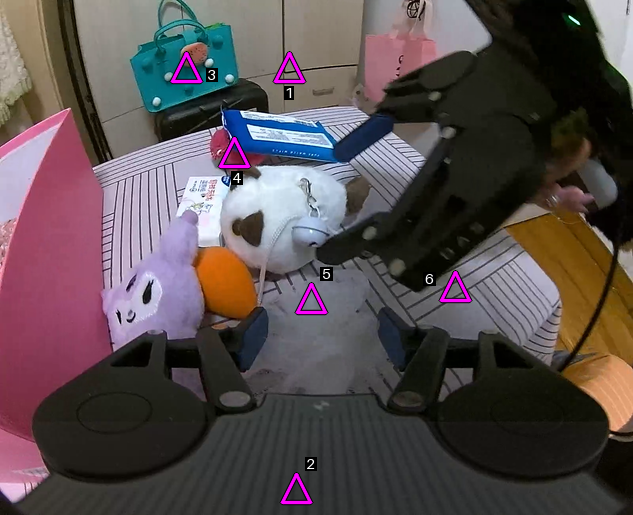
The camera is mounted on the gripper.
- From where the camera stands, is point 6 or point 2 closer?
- Point 2
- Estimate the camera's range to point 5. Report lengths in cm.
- 19.7 cm
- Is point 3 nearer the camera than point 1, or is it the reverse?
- Point 3
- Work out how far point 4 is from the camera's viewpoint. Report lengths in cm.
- 26.6 cm
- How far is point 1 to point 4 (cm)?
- 92.5 cm
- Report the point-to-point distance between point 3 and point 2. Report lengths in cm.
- 89.8 cm
